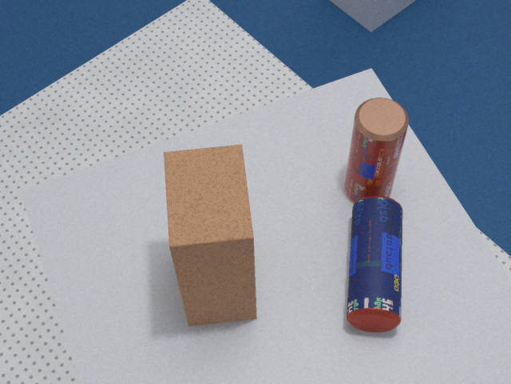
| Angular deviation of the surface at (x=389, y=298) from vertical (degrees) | 63° |
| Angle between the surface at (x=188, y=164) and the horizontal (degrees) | 0° |
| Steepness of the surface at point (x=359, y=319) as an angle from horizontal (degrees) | 89° |
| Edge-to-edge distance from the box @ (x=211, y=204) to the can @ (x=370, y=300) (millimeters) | 89 mm |
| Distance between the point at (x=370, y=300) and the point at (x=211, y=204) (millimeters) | 195 mm |
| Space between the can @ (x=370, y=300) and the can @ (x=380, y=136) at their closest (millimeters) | 11 mm |
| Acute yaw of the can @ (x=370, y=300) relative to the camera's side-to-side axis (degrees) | 84° |
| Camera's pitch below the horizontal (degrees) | 58° |
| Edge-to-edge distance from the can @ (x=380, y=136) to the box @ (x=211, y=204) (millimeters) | 122 mm |
